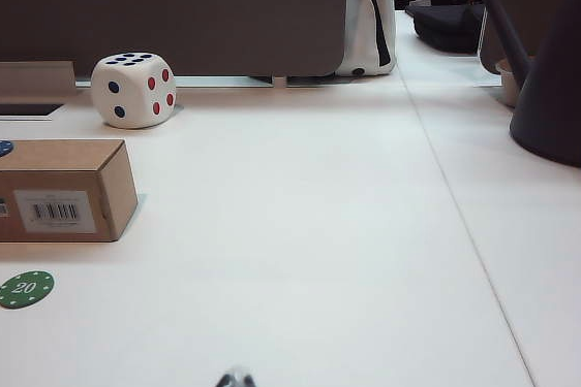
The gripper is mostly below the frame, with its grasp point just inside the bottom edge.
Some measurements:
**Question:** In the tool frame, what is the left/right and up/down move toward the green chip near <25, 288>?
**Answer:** Go 18.3 cm to the left and 15.9 cm down.

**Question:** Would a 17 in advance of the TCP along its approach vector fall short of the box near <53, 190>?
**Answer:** No

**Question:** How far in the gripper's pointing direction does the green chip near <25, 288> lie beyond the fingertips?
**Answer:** Roughly 19.4 cm ahead of the tips.

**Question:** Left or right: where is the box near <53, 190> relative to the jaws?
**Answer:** Easy: left.

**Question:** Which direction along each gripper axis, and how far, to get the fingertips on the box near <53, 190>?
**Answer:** In the end effector's own frame, reaching the box near <53, 190> takes a move of 17.8 cm to the left, 11.2 cm down and 25.6 cm forward.

